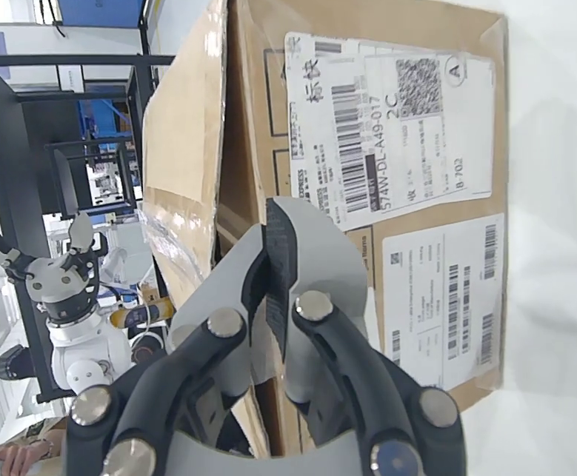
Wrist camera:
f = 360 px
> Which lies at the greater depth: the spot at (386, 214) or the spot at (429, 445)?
The spot at (386, 214)
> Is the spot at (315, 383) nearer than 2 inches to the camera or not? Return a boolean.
False
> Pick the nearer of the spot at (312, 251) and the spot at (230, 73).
The spot at (312, 251)
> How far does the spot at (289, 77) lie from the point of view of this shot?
5.4 inches
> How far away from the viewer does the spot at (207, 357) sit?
3.1 inches
